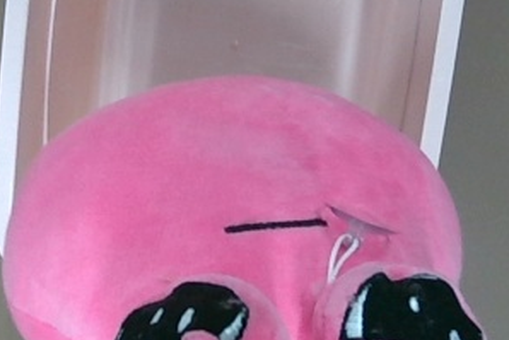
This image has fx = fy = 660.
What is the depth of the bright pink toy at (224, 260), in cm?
21.8
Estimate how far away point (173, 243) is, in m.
0.206
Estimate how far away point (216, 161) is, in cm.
22.3
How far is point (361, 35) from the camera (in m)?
0.481
